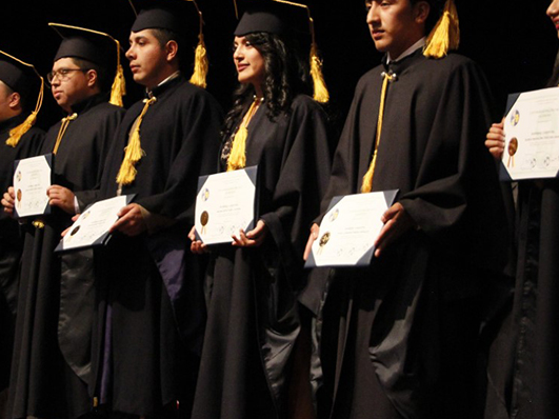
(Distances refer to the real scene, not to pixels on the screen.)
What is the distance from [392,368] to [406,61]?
1137 millimetres

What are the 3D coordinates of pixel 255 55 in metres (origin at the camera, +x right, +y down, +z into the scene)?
(-0.10, -0.64, 4.33)

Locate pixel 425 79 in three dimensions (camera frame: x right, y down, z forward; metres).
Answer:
(0.52, -0.46, 3.70)

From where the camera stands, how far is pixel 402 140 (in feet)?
12.0

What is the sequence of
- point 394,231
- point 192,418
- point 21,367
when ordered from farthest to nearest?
point 21,367
point 192,418
point 394,231

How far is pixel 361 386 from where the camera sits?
356cm

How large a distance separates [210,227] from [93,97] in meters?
1.53

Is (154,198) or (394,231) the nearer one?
(394,231)

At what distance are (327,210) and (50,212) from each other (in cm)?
170

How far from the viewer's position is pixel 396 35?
384 cm

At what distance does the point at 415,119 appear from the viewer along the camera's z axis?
3682 mm

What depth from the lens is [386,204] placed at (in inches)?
136

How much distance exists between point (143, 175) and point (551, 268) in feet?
6.59

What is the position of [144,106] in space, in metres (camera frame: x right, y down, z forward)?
(-0.63, -0.48, 4.83)

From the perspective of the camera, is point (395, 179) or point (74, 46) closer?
point (395, 179)

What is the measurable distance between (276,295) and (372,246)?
0.77 metres

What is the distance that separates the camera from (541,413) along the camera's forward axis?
3.19 meters

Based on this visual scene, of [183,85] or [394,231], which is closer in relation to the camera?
[394,231]

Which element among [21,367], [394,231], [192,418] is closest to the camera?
[394,231]

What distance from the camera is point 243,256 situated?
160 inches

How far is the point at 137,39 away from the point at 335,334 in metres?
1.86

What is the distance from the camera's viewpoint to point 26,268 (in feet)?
16.7

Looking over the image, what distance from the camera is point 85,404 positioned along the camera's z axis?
473 cm
